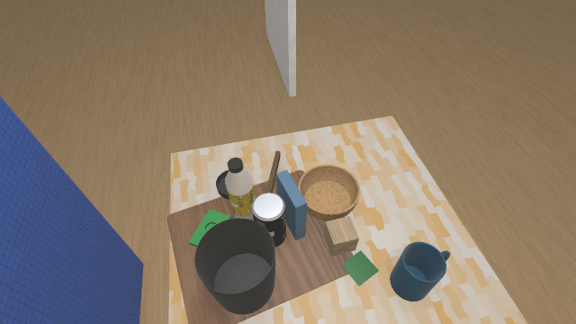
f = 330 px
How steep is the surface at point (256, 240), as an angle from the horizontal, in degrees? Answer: 87
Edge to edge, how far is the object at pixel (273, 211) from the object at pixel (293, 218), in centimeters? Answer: 0.9
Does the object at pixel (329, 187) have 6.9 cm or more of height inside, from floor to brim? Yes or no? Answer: no
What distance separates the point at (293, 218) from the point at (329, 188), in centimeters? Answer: 17.9
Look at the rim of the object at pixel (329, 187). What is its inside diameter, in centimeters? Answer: 13.3
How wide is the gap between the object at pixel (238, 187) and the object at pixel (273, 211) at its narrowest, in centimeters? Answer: 2.9
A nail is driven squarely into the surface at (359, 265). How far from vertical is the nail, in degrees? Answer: 0
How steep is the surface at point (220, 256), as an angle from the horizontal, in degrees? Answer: 86
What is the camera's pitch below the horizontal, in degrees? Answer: 49
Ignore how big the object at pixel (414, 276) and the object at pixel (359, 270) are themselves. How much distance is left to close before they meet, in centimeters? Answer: 2.4
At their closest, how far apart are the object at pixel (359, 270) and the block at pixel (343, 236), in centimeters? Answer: 0.7
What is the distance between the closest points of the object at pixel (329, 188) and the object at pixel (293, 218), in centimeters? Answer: 2.1
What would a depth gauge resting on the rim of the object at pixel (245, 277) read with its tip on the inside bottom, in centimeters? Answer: 13.2
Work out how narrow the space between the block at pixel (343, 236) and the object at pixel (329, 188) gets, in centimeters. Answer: 1.3
